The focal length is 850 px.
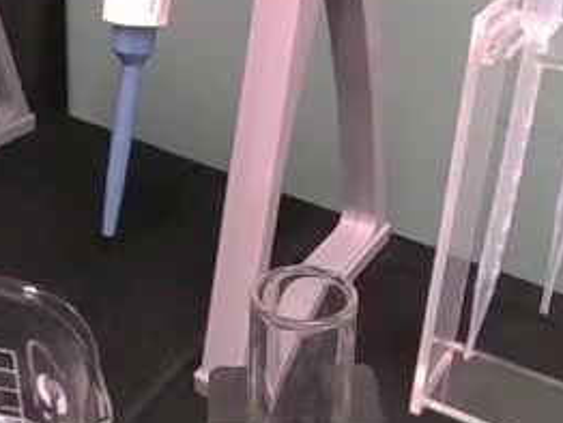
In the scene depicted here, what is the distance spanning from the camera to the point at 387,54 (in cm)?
84.0

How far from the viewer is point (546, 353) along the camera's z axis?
1.409 feet

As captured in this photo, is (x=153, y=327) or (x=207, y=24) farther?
(x=207, y=24)

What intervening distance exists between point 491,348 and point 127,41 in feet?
0.756

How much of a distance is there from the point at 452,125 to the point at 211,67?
291mm

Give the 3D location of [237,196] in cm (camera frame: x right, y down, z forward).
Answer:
(-1.9, -0.7, 36.7)

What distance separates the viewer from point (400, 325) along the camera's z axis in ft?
1.533

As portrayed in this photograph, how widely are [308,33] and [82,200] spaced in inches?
10.39

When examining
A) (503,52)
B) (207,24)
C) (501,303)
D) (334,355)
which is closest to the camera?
(334,355)

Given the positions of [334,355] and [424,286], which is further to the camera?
[424,286]

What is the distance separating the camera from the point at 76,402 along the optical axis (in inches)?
10.29

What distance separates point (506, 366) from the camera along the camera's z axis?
1.371 ft

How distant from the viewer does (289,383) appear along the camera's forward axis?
0.140m

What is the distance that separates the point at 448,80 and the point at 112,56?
17.38 inches

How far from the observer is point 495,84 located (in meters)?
0.330

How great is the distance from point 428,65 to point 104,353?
49.6 cm

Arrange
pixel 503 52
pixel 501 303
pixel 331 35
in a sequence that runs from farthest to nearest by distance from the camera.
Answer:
pixel 501 303, pixel 331 35, pixel 503 52

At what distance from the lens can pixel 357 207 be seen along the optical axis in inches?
19.87

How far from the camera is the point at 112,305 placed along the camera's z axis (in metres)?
0.471

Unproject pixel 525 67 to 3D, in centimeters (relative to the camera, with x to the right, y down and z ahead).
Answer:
(9.1, -5.5, 32.1)

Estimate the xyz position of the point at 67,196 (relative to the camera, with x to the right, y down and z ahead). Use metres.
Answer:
(-0.142, -0.010, 0.557)

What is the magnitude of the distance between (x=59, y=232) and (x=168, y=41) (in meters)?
0.510

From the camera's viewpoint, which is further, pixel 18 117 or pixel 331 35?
pixel 18 117
